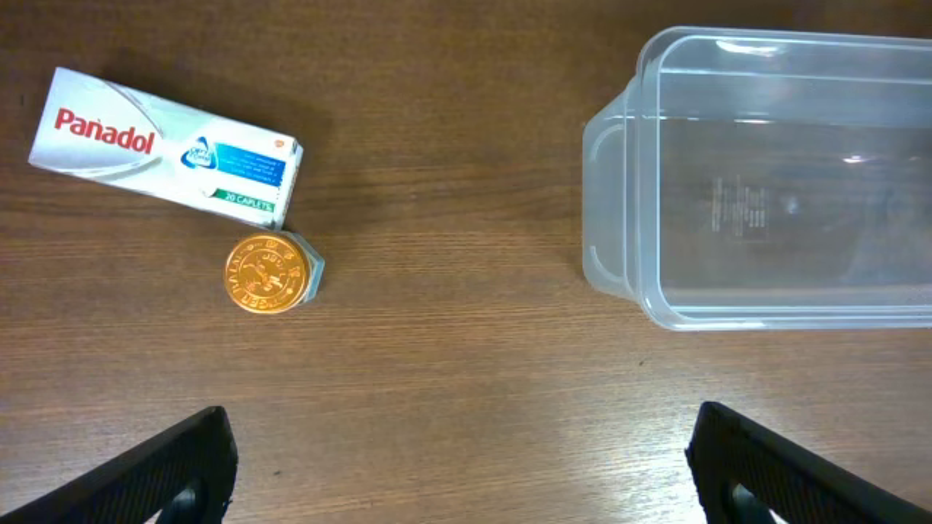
In this photo, the way the white Panadol box at pixel (124, 139) must go, left or right, to reach the small gold-lidded jar is right.
Sliding the small gold-lidded jar over to the white Panadol box at pixel (124, 139) would move it in the image in this vertical direction: up.
